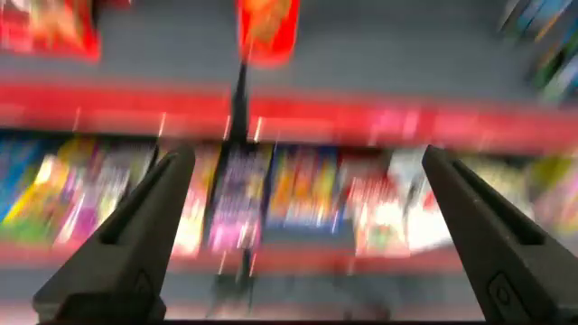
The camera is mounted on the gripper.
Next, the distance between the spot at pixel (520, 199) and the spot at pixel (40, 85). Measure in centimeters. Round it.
roughly 97 cm
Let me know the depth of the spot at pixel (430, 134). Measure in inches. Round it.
roughly 13 in
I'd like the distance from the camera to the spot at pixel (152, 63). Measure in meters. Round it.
roughly 0.31 m
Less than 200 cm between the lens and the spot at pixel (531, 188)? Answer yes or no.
yes
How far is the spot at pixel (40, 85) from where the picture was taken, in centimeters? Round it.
roughly 29 cm
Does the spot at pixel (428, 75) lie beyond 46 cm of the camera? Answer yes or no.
no
